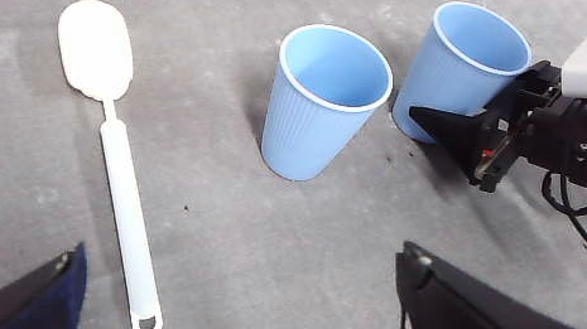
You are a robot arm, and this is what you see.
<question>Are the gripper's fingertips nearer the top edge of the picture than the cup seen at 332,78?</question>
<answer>No.</answer>
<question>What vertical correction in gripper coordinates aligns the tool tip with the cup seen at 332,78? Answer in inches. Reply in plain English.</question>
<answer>Move 1.3 inches down.</answer>
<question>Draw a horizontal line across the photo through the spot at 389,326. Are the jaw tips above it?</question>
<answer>Yes.</answer>
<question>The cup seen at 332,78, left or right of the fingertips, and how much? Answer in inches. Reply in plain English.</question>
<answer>Just about 2.8 inches to the right.</answer>
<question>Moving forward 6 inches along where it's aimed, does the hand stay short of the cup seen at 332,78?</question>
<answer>yes</answer>
